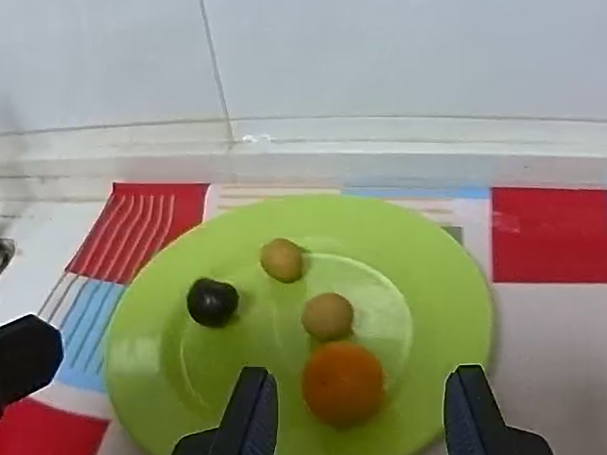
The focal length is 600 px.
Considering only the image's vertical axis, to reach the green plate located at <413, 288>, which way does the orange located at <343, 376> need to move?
up
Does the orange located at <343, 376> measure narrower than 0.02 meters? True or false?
false
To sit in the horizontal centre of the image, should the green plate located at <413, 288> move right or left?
left
